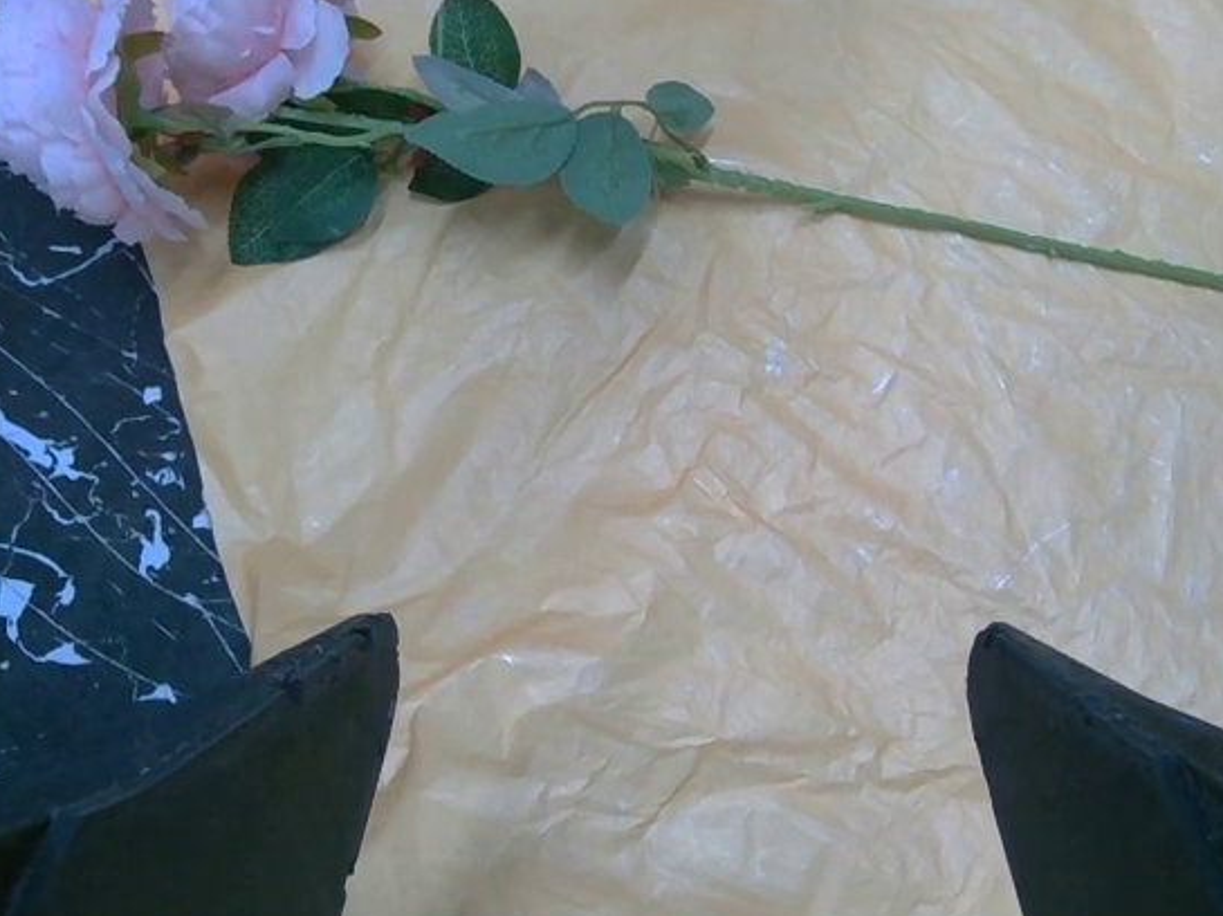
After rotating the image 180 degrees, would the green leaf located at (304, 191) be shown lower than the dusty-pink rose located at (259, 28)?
No

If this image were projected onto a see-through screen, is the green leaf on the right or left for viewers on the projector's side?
Left

